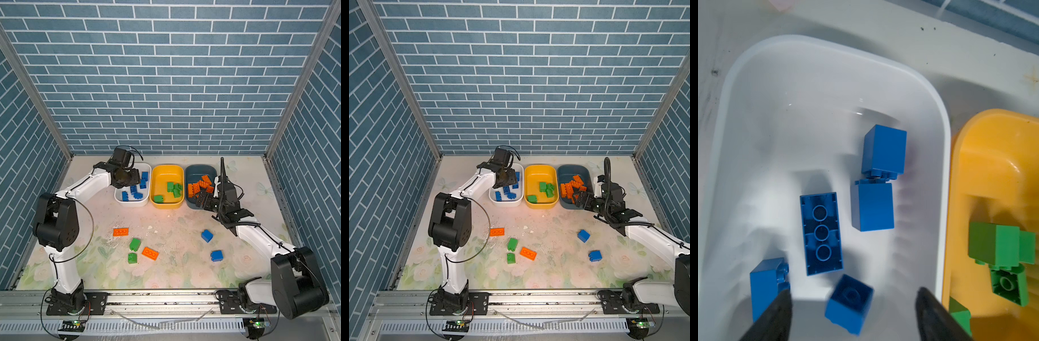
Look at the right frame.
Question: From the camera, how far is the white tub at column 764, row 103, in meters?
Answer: approximately 0.156 meters

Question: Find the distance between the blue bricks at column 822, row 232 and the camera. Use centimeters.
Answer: approximately 16.2 centimeters

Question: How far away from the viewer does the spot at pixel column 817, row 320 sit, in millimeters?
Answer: approximately 170 millimeters

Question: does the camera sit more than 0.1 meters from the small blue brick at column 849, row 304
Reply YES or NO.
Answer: YES

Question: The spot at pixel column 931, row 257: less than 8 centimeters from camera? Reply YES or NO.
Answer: NO

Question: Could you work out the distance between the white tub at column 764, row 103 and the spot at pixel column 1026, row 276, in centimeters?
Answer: approximately 32.6 centimeters

